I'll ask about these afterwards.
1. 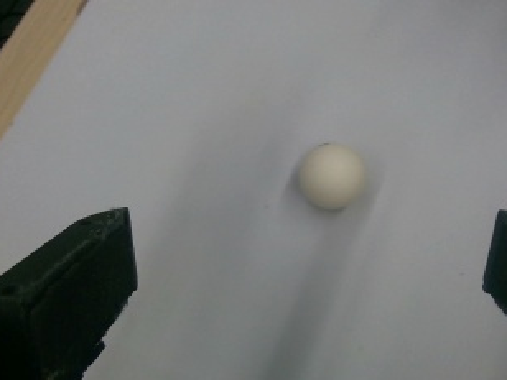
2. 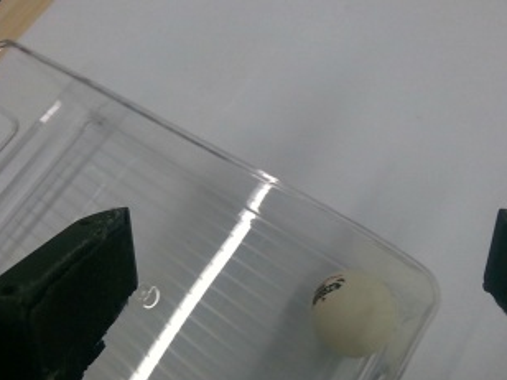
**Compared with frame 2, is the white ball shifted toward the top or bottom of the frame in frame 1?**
Top.

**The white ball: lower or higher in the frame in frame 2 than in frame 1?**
Lower.

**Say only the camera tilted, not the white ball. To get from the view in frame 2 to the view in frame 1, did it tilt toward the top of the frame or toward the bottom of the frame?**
Toward the bottom of the frame.

